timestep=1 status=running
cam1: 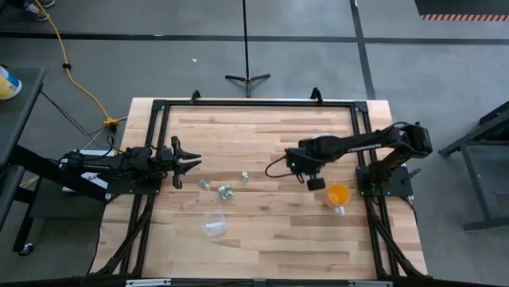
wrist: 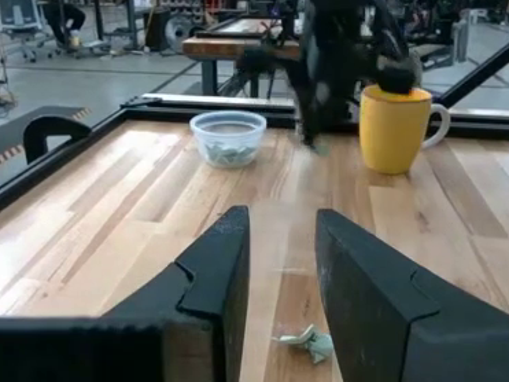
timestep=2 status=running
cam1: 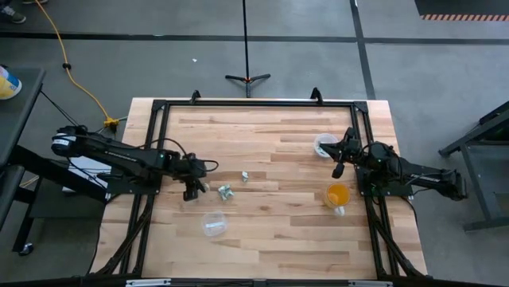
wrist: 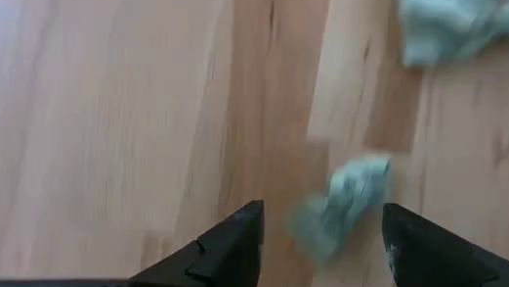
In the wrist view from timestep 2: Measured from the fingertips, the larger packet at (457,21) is 8.3 centimetres away.
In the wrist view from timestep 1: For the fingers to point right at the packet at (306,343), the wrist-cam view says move down.
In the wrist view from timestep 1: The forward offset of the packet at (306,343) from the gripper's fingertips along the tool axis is 15.1 centimetres.
